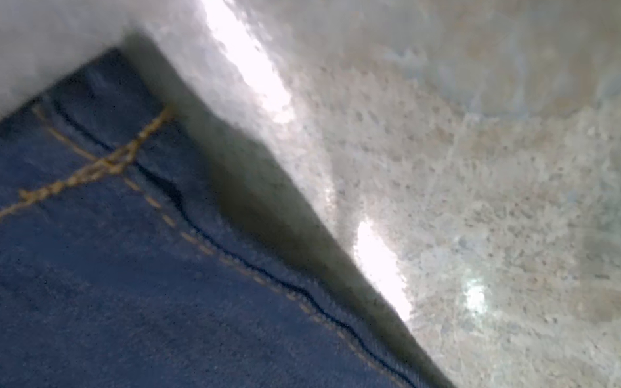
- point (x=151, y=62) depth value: 93 millimeters.
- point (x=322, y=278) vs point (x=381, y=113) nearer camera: Point (x=381, y=113).
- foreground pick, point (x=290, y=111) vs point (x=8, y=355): Point (x=290, y=111).
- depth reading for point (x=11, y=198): 118 millimeters.
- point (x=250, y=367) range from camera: 140 millimeters.
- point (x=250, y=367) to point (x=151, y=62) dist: 86 millimeters.
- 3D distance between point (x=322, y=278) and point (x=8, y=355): 102 millimeters.
